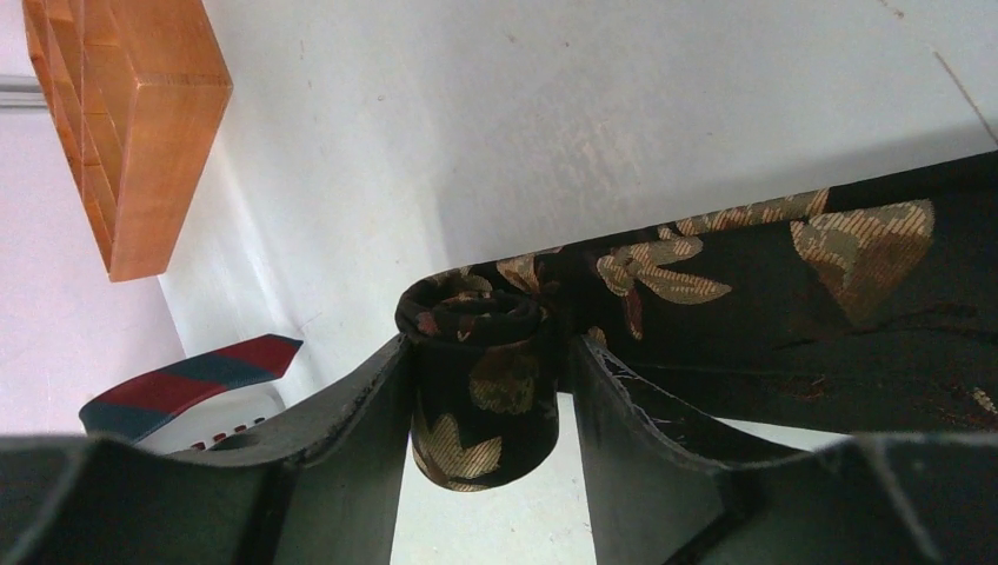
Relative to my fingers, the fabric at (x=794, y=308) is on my right.
